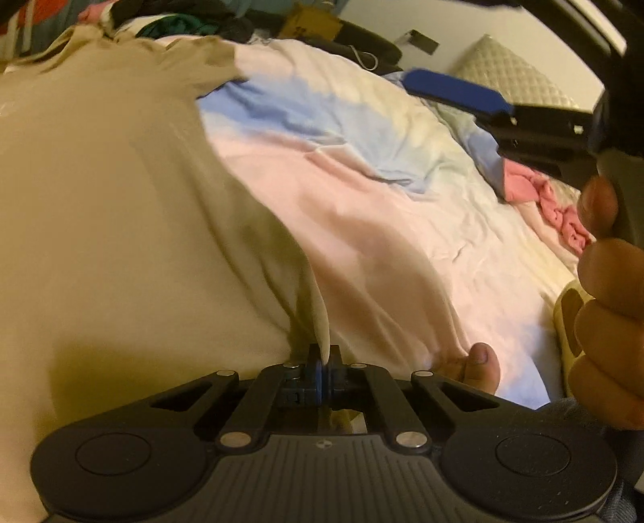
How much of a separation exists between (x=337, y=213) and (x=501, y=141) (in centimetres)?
14.3

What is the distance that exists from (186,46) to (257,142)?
0.820ft

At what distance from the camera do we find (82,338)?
0.342 ft

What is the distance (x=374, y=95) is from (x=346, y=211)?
1.430 feet

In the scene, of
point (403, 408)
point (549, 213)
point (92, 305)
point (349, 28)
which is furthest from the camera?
point (349, 28)

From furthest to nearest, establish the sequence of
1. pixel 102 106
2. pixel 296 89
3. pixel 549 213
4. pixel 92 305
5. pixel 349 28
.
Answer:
pixel 349 28 → pixel 549 213 → pixel 296 89 → pixel 102 106 → pixel 92 305

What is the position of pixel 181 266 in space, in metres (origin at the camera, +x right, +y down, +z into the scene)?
(-0.078, -0.004, 0.151)

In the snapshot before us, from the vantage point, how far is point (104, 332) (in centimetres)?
11.2

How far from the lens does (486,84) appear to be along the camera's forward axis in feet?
3.067

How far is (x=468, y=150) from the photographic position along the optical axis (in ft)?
2.314

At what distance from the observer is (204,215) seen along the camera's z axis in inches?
6.79

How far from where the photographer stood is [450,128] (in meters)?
0.736

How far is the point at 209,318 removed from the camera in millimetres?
143

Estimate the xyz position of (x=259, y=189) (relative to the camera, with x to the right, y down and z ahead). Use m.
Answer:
(-0.052, -0.070, 0.236)

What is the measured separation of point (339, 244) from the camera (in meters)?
0.223

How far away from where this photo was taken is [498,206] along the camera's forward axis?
547 mm

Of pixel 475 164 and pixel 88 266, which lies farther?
pixel 475 164

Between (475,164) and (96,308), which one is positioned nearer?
(96,308)

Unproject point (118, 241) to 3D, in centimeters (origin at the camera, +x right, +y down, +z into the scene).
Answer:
(-11.5, -1.8, 13.9)

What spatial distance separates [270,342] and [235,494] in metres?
0.105

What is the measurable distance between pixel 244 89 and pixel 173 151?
216 millimetres

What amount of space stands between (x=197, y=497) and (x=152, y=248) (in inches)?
5.58

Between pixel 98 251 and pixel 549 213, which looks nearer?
pixel 98 251
